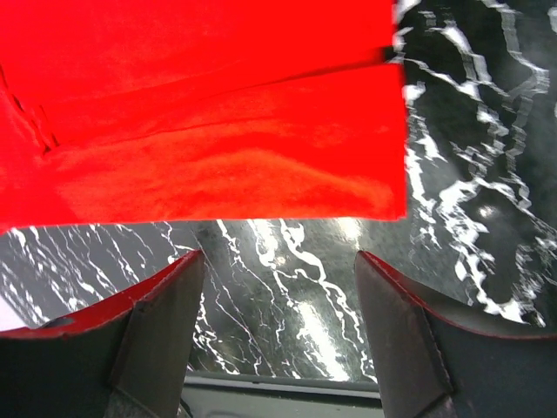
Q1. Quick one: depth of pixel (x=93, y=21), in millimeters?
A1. 281 mm

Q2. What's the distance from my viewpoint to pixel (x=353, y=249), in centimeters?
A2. 29.9 cm

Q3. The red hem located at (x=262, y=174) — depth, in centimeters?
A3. 29.0 cm

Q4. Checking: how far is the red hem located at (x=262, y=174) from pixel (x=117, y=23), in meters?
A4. 0.170 m

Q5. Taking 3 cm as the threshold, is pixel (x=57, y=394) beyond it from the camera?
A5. Yes

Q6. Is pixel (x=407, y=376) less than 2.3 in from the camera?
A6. No

